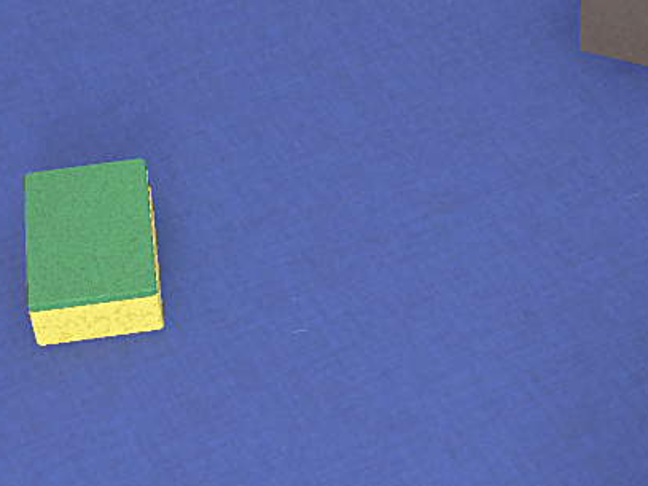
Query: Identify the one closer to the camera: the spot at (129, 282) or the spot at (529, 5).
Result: spot at (129, 282)
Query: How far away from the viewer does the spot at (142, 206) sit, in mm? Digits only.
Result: 1011
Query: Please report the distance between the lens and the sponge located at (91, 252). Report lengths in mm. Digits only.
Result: 990
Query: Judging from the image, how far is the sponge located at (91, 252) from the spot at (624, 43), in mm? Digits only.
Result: 330
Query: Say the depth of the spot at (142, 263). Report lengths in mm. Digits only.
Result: 981
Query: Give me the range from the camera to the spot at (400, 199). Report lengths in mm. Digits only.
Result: 1046
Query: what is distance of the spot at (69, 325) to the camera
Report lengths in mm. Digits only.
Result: 979
